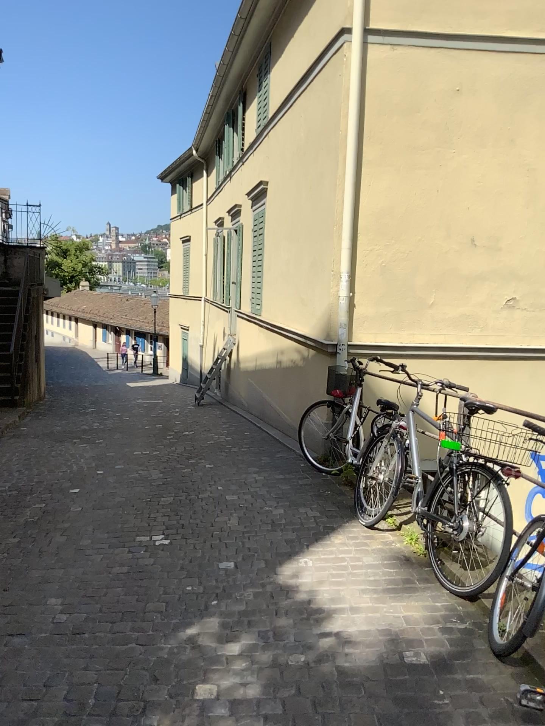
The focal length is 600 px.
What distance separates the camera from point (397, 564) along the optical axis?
3.55 metres

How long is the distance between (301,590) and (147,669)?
0.98m

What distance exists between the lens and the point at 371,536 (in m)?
4.00

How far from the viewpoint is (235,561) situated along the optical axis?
3.61 m

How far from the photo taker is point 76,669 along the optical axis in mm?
2531

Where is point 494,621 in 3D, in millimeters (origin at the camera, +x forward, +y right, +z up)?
(2787, 1015, -1200)

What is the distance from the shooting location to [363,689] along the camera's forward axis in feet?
7.74

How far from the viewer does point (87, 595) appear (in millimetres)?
3193

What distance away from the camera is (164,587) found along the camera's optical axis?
129 inches

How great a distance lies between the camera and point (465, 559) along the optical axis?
3520mm

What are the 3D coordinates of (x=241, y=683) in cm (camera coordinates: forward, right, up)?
(241, -13, -129)

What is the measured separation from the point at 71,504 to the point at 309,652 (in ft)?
8.81

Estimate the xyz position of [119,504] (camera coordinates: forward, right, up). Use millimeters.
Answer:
(4707, -1202, -1121)

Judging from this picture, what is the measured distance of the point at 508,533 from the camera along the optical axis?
2.98 meters
